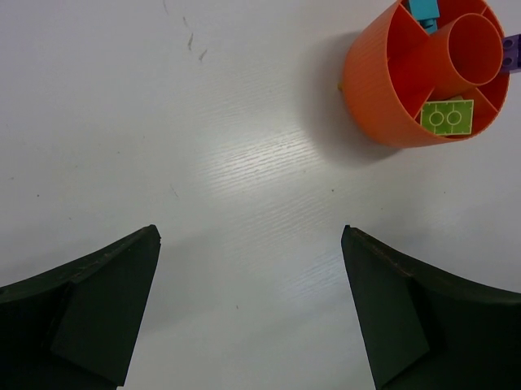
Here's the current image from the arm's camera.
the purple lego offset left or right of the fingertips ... 23.8 cm right.
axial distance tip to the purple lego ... 20.6 cm.
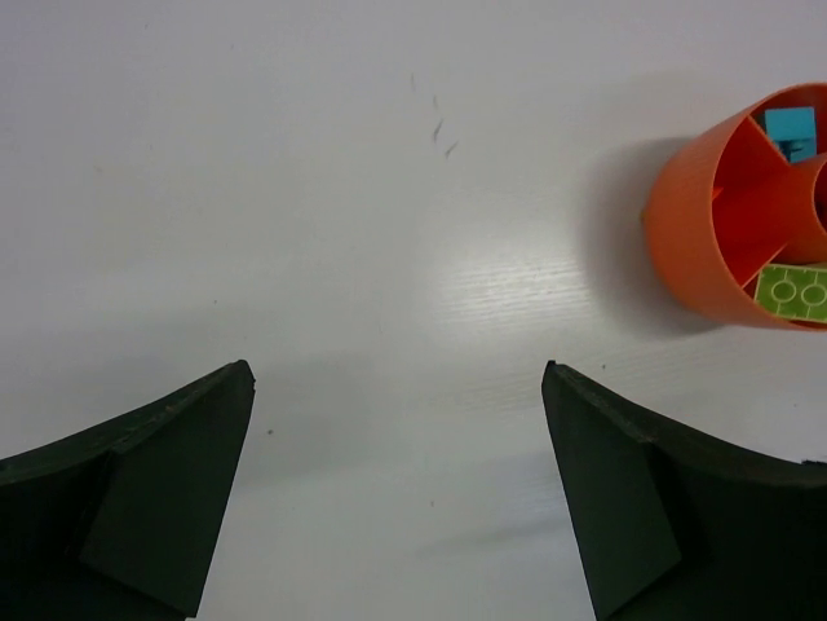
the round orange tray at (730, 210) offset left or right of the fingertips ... 21.5 cm right.
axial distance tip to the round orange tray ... 18.2 cm.
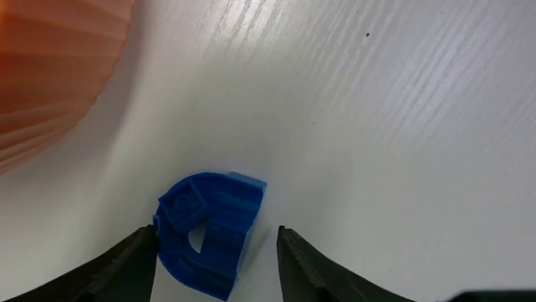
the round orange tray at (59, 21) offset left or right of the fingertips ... 2.6 cm left.
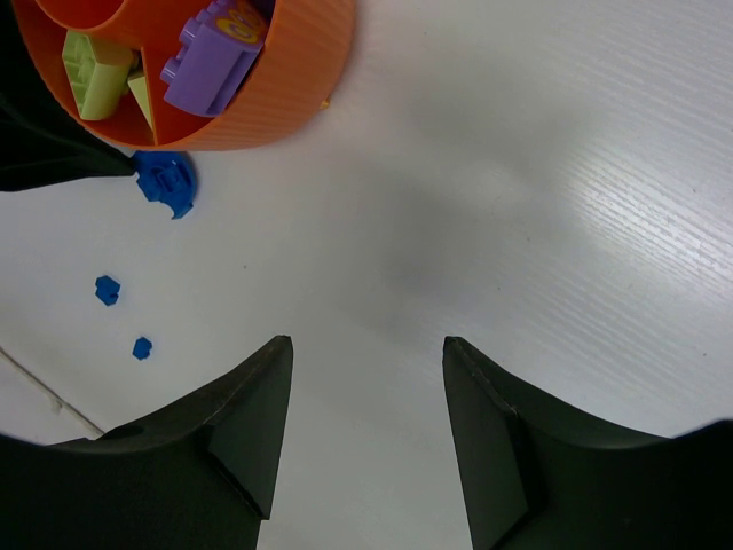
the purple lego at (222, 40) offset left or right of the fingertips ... 4.7 cm left.
